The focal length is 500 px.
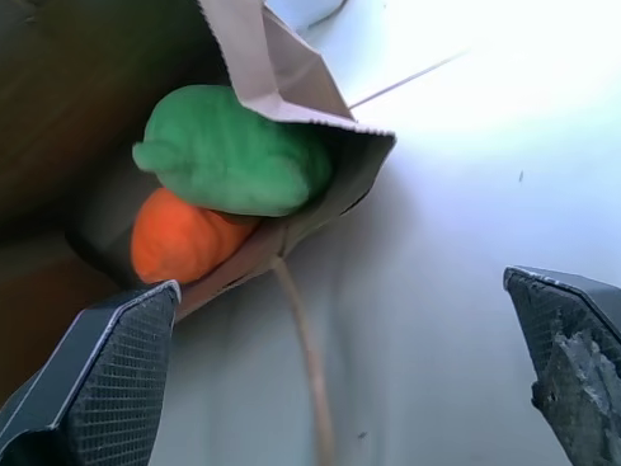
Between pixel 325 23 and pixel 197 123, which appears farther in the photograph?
pixel 325 23

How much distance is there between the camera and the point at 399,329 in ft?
0.624

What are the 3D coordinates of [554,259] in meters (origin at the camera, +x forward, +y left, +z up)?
(0.171, -0.083, -0.009)

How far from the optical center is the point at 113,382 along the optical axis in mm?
71

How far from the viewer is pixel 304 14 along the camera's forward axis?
0.455m

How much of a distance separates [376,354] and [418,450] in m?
0.040

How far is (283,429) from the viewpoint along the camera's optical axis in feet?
0.628

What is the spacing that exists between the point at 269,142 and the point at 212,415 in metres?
0.126

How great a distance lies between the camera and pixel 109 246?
0.312 metres

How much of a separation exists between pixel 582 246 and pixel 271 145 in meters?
0.134

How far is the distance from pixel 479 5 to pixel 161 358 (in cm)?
29.8

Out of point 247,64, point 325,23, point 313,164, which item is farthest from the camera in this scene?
point 325,23

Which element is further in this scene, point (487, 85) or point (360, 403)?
point (487, 85)

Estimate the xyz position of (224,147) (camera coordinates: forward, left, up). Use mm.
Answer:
(231, 40, 39)

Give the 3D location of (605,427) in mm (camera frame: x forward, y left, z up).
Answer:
(70, -42, -28)

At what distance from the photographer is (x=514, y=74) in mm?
248

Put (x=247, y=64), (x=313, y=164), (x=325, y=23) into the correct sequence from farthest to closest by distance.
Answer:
(x=325, y=23) → (x=313, y=164) → (x=247, y=64)

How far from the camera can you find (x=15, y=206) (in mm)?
276

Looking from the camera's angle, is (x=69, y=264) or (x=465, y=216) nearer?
(x=465, y=216)

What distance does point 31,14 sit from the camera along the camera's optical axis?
0.197 m

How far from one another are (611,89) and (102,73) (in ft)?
0.738

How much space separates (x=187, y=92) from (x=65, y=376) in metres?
0.195

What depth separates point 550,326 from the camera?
8.7 centimetres
